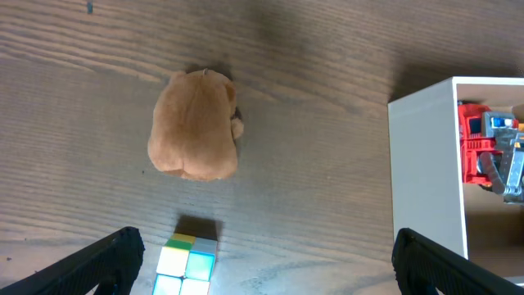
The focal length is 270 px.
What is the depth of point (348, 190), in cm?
32.6
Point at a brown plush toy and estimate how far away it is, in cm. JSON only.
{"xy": [191, 148], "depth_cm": 22.7}
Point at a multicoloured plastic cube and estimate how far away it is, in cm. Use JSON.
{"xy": [188, 254], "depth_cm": 25.4}
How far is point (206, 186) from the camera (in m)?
0.305
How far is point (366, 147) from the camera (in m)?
0.333
